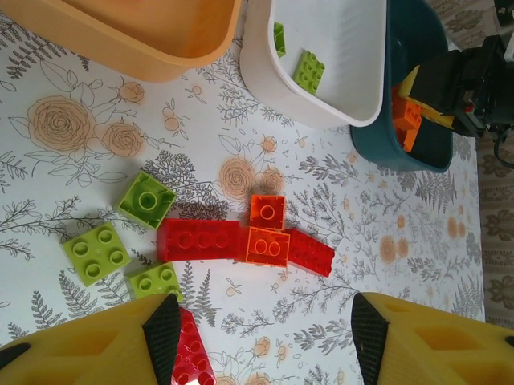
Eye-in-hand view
1. Going by the photo, to move the white rounded plastic tray at 343,31 to where the orange tray at 165,39 is, would you go right or left?
Left
2. Are the jaws located left of the lime brick at 97,253 in this frame? True or false?
False
3. Would going 9 centimeters forward leave the gripper's fingertips short of the orange tray at 165,39? True or false?
True
4. quick one: in the image, would the lime brick at 97,253 go down or up to get to the orange tray at 165,39?
Up
5. In the image, to move the white rounded plastic tray at 343,31 to the lime brick at 97,253, is the direction down or up?
Down
6. Which way, closer to the camera or farther from it, must the lime brick at 97,253 be carried to arrive at the white rounded plastic tray at 343,31?
Farther
